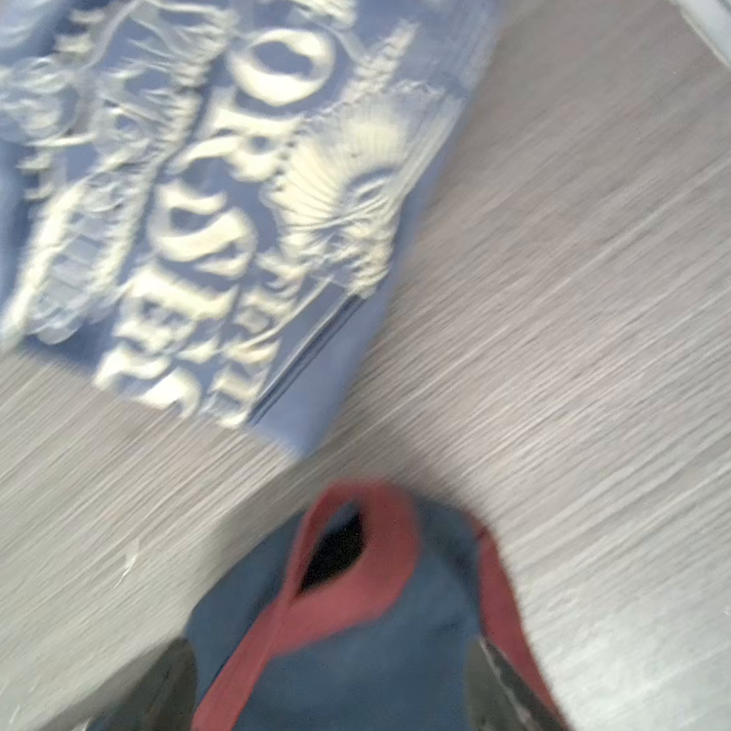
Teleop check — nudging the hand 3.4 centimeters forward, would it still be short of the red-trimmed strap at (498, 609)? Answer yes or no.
Yes.
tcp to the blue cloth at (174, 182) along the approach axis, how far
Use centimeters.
14
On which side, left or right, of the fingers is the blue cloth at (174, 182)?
left
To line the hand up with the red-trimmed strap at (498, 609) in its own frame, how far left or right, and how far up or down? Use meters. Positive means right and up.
[+0.07, -0.07]
